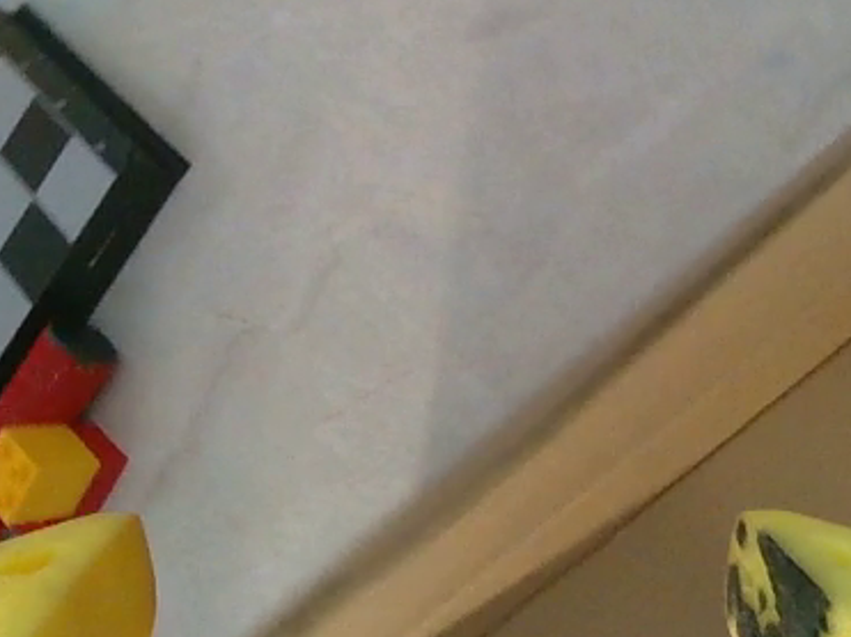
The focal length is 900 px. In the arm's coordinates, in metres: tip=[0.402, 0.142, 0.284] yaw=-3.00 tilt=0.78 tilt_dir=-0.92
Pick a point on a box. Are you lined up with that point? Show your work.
Box: pixel (833, 376)
Going straight down, the gripper lands at: (751, 449)
Offset right in the picture: about 0.030 m
Offset up in the picture: about 0.026 m
Picture right, in the arm's axes = (cos(yaw), sin(yaw)) = (cos(-3.00), sin(-3.00)) = (-0.990, -0.141)
Picture up, in the arm's axes = (-sin(yaw), cos(yaw)) = (0.141, -0.990)
Move = offset right * picture right + offset up * picture up = 0.030 * (-0.990, -0.141) + 0.026 * (0.141, -0.990) = (-0.026, -0.030) m
Goal = tip + move = (0.402, 0.142) + (-0.026, -0.030) = (0.376, 0.112) m
Length of the move = sqrt((-0.026)^2 + (-0.030)^2) = 0.040 m
Lined up (within 0.02 m)? 0.040 >= 0.02, so no
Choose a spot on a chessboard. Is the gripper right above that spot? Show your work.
Chessboard: pixel (3, 189)
Going straight down, the gripper lands at: (751, 449)
Offset right in the picture: about -0.358 m
Offset up in the picture: about 0.130 m
Picture right, in the arm's axes = (cos(yaw), sin(yaw)) = (cos(-3.00), sin(-3.00)) = (-0.990, -0.141)
Picture up, in the arm's axes = (-sin(yaw), cos(yaw)) = (0.141, -0.990)
Move = offset right * picture right + offset up * picture up = -0.358 * (-0.990, -0.141) + 0.130 * (0.141, -0.990) = (0.373, -0.078) m
Goal = tip + move = (0.402, 0.142) + (0.373, -0.078) = (0.775, 0.064) m
Length of the move = sqrt(0.373^2 + (-0.078)^2) = 0.381 m
Lined up (within 0.02 m)? 0.381 >= 0.02, so no
